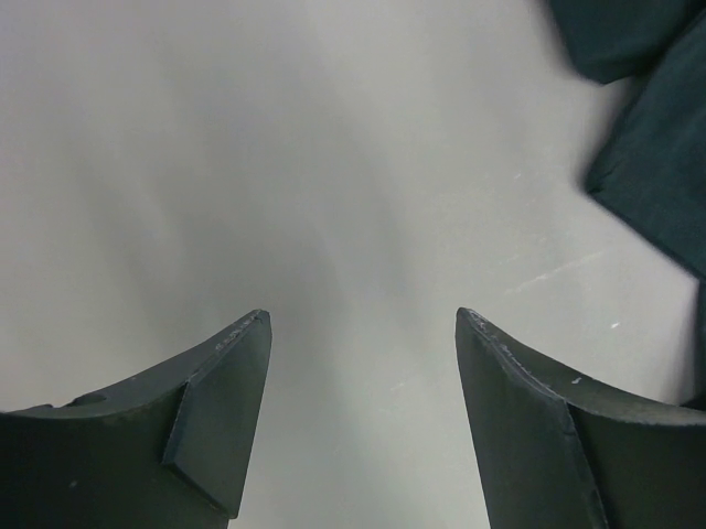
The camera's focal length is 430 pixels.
Let me know the depth of the spot at pixel (x=206, y=233). Measure in mm. Leave out the unit.
Answer: 216
Give the depth of the spot at pixel (x=201, y=152) relative to the camera. Measure in mm. Leave out the unit.
Answer: 211
Determine the distance from the spot at pixel (x=569, y=319) to the spot at pixel (x=321, y=465). Measure in mm. Leave out the unit.
Answer: 158
Okay, the spot at pixel (x=17, y=353) versus the spot at pixel (x=228, y=485): which one's closer to the camera?
Answer: spot at pixel (x=228, y=485)
Work out how far the spot at pixel (x=206, y=233) is from the spot at pixel (x=201, y=152). Measure in mm. Leave out the unit.
Answer: 40
Measure the straight-line distance from the spot at pixel (x=606, y=347) to the spot at pixel (x=228, y=485). Measure in mm. Leave out the unit.
Answer: 216
What's the depth to the spot at pixel (x=606, y=347)? Measure in mm. Leave out the unit.
Answer: 238
